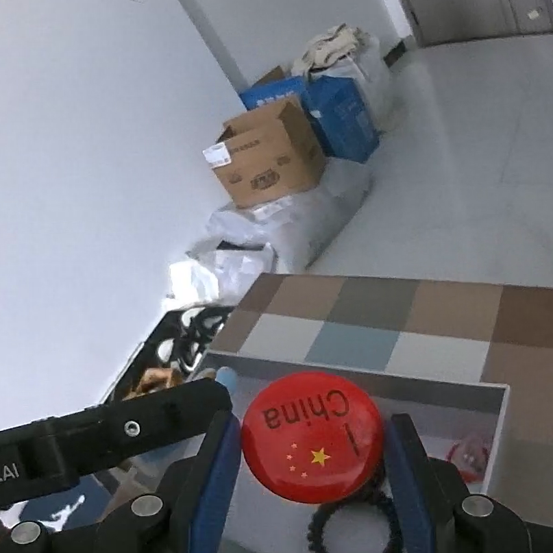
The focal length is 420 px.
Can you tell how far the red disc at column 312, row 430 is from the camera? -> I'd estimate 11.7cm.
Can the hand, opened 10cm, get around the box at column 266, row 155? Answer yes or no. -> No
What's the z-distance of the box at column 266, row 155 from the camera? -> 104.0cm, roughly.
